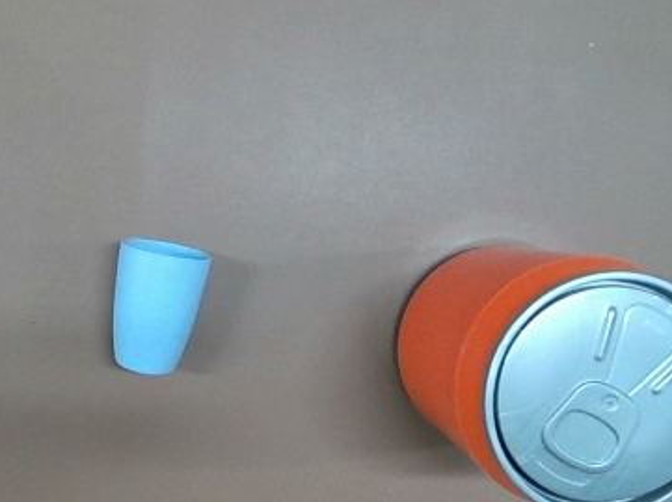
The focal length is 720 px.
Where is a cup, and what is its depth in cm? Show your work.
Pixel: (161, 274)
Endpoints: (113, 299), (195, 315)
Apparent span = √((195 − 113)² + (315 − 299)²) = 84 px
Physical span ≈ 7.1 cm
Distance = focal length × physical span / apparent span = 720 × 7.1 / 84 = 60.9 cm
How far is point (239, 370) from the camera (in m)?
0.666
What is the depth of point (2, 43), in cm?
62.9
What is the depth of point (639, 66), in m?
0.636
